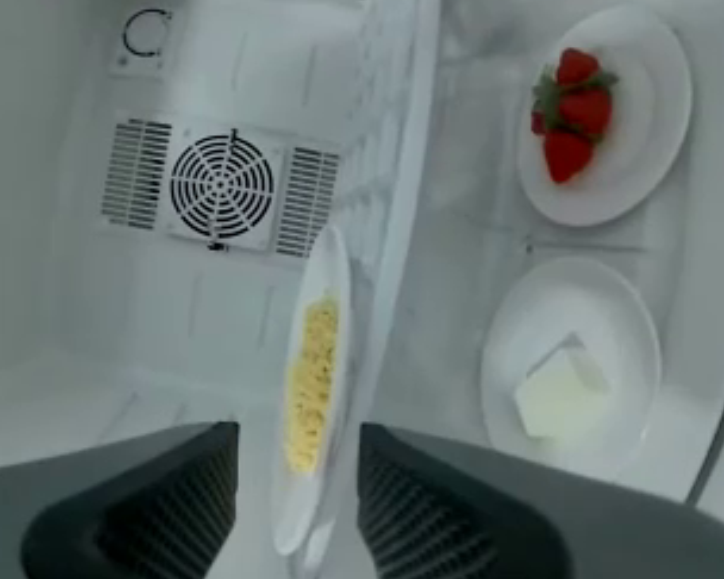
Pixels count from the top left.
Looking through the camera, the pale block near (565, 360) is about 0.211 metres away.
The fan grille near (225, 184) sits 0.246 metres from the camera.
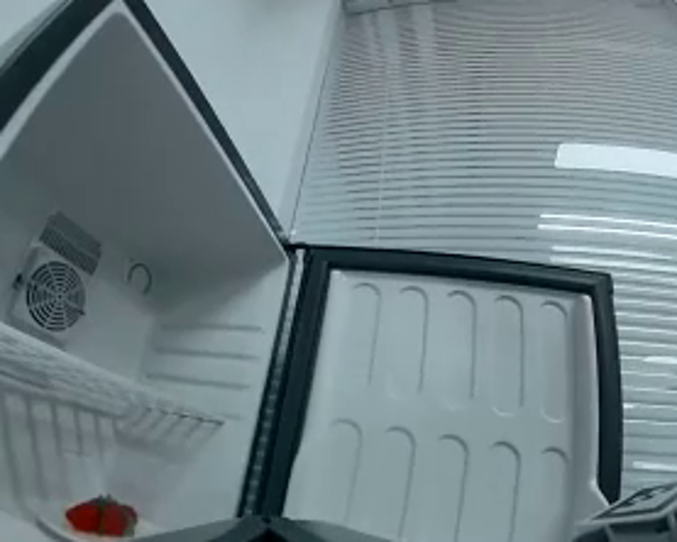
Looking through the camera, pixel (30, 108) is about 0.158 metres away.
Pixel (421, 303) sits 0.476 metres from the camera.
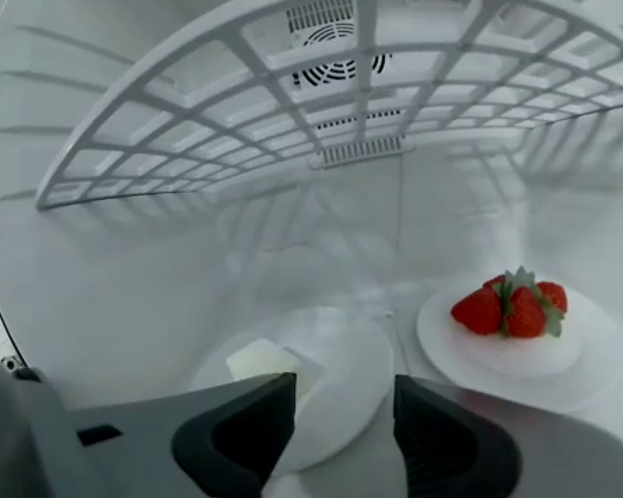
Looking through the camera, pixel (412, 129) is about 0.152 metres away.
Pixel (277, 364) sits 0.130 metres from the camera.
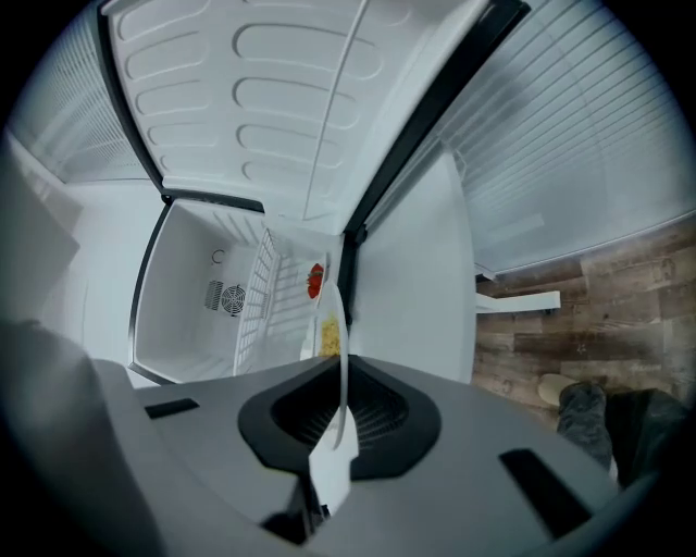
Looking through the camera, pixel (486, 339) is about 0.648 metres away.
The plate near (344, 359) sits 0.097 metres from the camera.
